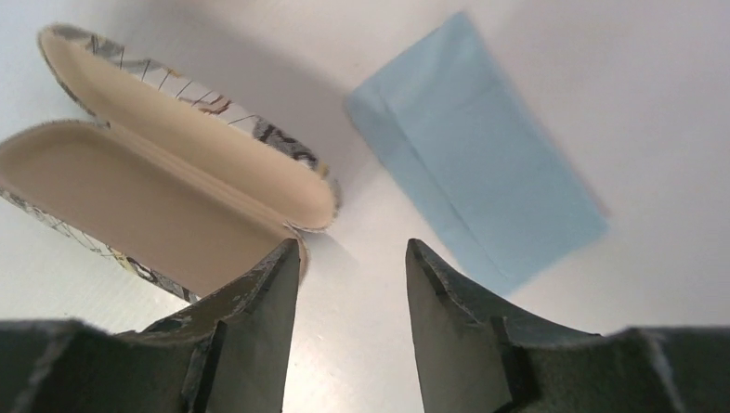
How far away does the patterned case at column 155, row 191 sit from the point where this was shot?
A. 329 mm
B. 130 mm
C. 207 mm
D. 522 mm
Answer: C
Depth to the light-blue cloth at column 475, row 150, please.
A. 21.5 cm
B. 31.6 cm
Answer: A
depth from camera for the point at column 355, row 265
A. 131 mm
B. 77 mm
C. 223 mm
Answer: C
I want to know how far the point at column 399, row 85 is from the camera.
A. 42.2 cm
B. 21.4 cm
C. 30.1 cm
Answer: B
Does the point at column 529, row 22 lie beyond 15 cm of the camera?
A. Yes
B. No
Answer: A
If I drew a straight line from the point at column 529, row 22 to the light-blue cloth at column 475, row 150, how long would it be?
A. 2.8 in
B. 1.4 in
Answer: A
